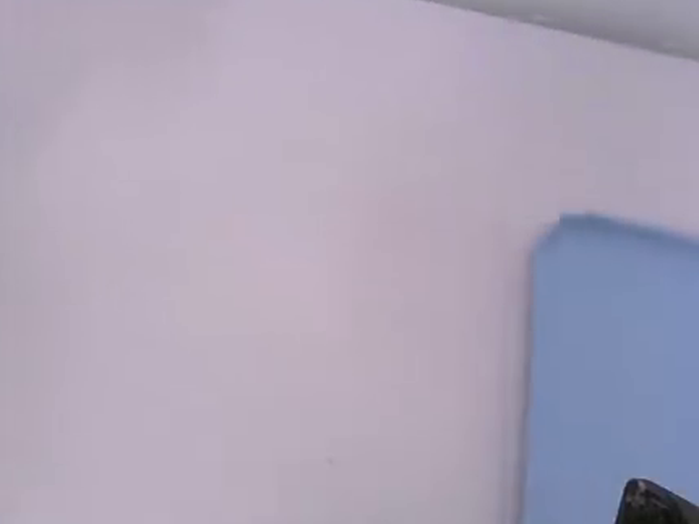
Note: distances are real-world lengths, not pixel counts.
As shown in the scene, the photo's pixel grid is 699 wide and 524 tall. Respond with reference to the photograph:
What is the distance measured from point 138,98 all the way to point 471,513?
299 millimetres

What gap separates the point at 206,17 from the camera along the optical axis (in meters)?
0.430

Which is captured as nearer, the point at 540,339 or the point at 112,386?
the point at 112,386

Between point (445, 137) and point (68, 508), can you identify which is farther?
point (445, 137)

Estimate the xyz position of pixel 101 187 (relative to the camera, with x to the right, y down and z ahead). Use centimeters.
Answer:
(-13.9, -4.2, 34.9)

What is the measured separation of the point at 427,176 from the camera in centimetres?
38.7

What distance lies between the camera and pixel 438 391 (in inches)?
12.54

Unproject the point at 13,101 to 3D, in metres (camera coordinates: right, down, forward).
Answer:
(-0.202, -0.097, 0.370)

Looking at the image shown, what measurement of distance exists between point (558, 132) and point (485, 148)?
0.054 metres

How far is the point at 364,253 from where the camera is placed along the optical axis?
1.157 feet

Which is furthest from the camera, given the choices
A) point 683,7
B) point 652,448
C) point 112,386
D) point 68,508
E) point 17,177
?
point 683,7

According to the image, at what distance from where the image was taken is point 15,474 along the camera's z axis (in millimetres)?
267

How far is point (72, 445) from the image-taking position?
10.92 inches

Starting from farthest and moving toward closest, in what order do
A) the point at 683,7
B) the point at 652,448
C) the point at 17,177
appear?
the point at 683,7
the point at 17,177
the point at 652,448

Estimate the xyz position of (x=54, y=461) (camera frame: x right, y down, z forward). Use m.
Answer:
(-0.133, 0.090, 0.273)

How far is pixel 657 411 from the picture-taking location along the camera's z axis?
330 mm

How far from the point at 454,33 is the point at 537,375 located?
0.828 feet

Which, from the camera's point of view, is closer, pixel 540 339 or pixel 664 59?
pixel 540 339

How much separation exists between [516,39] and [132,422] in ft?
1.190

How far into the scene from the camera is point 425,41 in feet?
1.467

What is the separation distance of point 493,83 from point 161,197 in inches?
9.17

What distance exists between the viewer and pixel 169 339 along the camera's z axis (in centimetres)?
31.0

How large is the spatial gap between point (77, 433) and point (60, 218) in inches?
4.76
